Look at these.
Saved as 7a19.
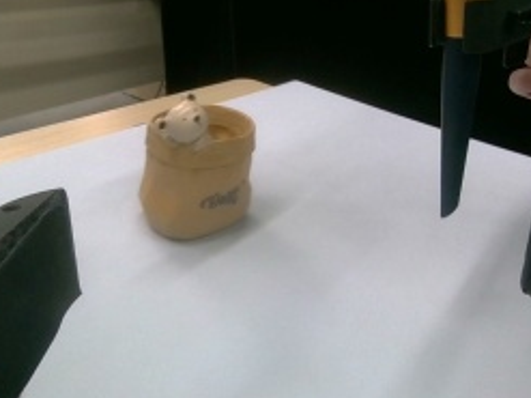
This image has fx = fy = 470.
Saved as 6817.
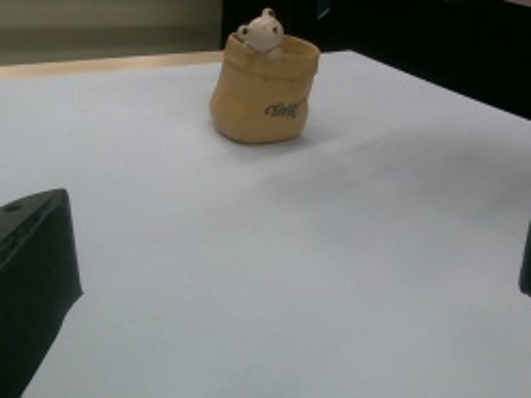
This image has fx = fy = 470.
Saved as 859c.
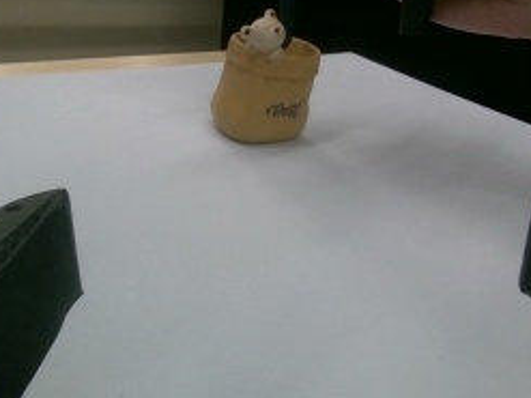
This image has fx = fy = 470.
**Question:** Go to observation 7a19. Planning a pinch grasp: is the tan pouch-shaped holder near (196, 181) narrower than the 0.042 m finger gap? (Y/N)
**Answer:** N

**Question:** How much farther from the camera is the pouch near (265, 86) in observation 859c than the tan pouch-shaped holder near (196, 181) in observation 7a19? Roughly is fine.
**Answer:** 0.05 m

